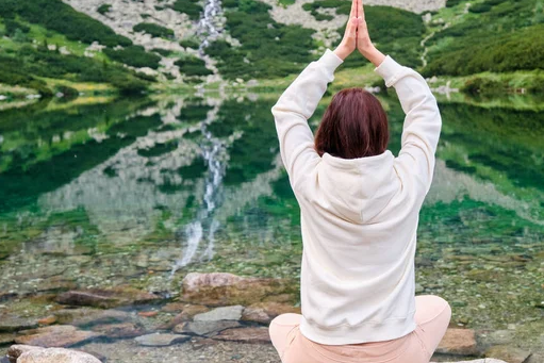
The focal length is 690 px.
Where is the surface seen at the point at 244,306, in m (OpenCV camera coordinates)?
(-0.38, 1.72, 9.55)

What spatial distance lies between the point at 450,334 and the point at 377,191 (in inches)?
187

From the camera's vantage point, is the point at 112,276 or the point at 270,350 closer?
the point at 270,350

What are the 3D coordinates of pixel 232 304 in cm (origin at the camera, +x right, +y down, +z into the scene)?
(-55, 172, 962)

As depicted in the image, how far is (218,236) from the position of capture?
14.2 metres

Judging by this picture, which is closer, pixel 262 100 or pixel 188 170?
pixel 188 170

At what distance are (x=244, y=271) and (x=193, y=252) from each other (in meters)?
1.73

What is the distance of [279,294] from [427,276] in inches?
94.0

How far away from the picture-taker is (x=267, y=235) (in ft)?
45.7

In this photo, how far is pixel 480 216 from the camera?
14912 mm

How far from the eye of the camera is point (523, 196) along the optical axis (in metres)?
17.1

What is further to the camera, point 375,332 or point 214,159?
point 214,159

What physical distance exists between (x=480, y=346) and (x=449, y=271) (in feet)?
10.1

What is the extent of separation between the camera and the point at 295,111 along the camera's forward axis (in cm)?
433

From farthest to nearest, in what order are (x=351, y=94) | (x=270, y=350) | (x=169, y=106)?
(x=169, y=106) > (x=270, y=350) > (x=351, y=94)

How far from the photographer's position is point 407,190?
4044mm

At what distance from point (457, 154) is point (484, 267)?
1414cm

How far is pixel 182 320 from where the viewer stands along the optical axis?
895 centimetres

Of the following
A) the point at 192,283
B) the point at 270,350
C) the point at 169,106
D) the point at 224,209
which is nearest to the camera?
the point at 270,350

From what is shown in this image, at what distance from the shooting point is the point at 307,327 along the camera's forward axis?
434cm

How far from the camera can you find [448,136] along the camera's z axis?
97.7 feet

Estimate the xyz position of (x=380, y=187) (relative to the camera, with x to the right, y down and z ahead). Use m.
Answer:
(0.62, 0.04, 3.91)

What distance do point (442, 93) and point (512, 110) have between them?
28.0 m
